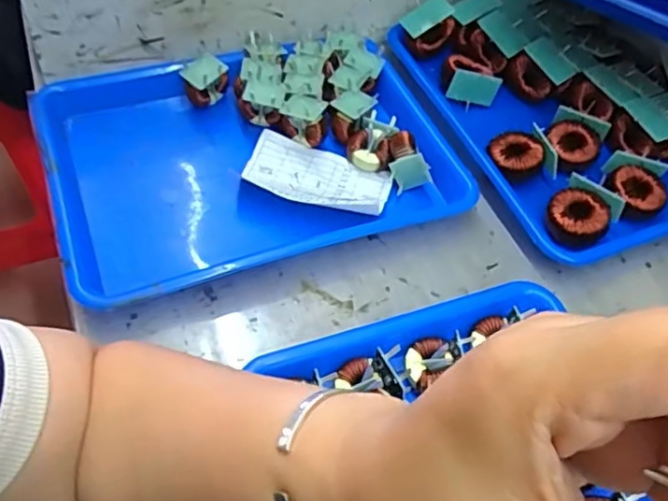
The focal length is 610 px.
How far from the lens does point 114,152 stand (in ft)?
1.798

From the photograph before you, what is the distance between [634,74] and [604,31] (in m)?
0.079

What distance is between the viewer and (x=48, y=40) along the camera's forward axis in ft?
1.809

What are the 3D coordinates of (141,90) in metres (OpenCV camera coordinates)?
(-0.185, -0.154, 0.582)

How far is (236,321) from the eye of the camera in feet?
1.491

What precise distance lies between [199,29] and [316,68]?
12.7cm

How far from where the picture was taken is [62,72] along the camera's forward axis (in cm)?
58.1

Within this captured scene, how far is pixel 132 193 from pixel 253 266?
0.141 m

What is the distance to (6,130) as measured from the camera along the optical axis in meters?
1.157

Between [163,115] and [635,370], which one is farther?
[163,115]

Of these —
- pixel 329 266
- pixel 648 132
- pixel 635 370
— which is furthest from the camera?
pixel 648 132

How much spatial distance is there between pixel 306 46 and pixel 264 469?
0.465 meters

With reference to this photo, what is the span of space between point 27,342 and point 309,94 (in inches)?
13.45

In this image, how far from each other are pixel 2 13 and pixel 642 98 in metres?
0.837

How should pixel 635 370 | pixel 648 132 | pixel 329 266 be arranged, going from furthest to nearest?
pixel 648 132, pixel 329 266, pixel 635 370

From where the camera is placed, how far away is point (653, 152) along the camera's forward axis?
0.562 m

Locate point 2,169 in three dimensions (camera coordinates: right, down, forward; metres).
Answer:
(-0.811, -0.198, 1.481)

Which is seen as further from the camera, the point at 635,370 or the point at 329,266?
the point at 329,266

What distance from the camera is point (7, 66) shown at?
83.9 cm

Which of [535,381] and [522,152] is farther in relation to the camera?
[522,152]

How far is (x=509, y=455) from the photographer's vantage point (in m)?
0.137

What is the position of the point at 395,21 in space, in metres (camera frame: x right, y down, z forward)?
(0.067, -0.247, 0.657)

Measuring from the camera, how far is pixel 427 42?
63.8 cm
